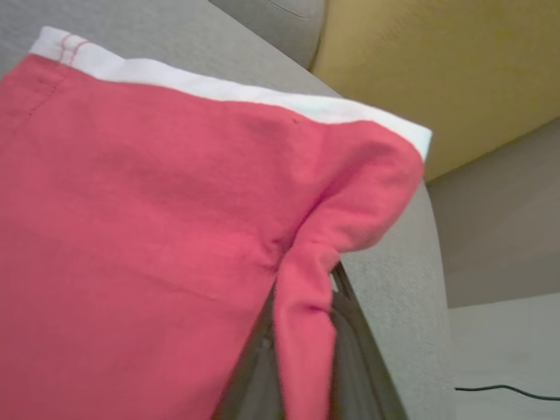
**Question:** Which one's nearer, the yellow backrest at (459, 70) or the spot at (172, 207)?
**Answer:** spot at (172, 207)

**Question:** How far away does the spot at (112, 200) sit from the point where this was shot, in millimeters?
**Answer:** 134

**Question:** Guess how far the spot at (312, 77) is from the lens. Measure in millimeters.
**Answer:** 308

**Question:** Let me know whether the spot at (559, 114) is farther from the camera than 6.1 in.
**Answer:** yep

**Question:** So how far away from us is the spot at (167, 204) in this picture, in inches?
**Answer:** 5.6

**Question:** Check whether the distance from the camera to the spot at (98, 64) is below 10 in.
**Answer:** yep

